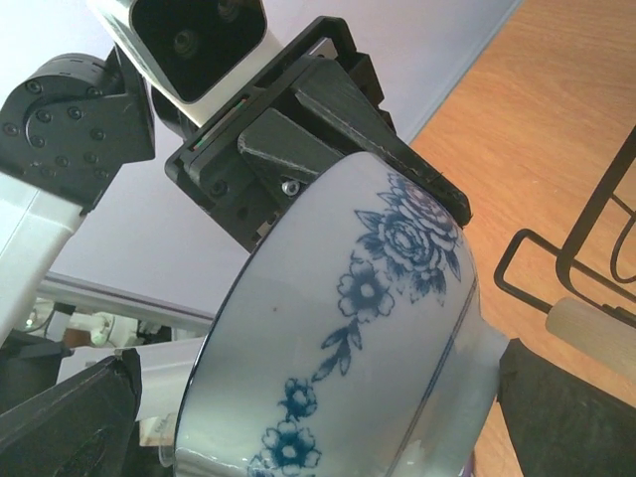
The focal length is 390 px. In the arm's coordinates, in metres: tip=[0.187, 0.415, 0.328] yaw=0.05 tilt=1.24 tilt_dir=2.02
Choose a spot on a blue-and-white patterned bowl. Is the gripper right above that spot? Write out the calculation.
Blue-and-white patterned bowl: pixel (348, 362)
Spot straight below the gripper: (317, 374)
Error right in the image ≈ 0.021 m
Error up in the image ≈ -0.004 m
Image right, in the arm's axes = (cos(yaw), sin(yaw)) = (cos(0.05), sin(0.05)) = (0.999, 0.050)
Image up, in the arm's axes = (-sin(yaw), cos(yaw)) = (-0.050, 0.999)
Move = error right × image right + error up × image up = 0.021 × (0.999, 0.050) + (-0.004) × (-0.050, 0.999) = (0.021, -0.003) m
Goal = tip + move = (0.187, 0.415) + (0.021, -0.003) = (0.208, 0.412) m
Length of the move = √(0.021² + (-0.003)²) = 0.021 m
Lined up (within 0.02 m)? 0.021 ≥ 0.02, so no
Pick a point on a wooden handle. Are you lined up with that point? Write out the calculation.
Wooden handle: pixel (608, 340)
Spot straight below the gripper: (317, 374)
Error right in the image ≈ 0.036 m
Error up in the image ≈ 0.026 m
Image right, in the arm's axes = (cos(yaw), sin(yaw)) = (cos(0.05), sin(0.05)) = (0.999, 0.050)
Image up, in the arm's axes = (-sin(yaw), cos(yaw)) = (-0.050, 0.999)
Move = error right × image right + error up × image up = 0.036 × (0.999, 0.050) + 0.026 × (-0.050, 0.999) = (0.035, 0.028) m
Goal = tip + move = (0.187, 0.415) + (0.035, 0.028) = (0.222, 0.443) m
Length of the move = √(0.035² + 0.028²) = 0.045 m
Lined up (within 0.02 m)? 0.045 ≥ 0.02, so no
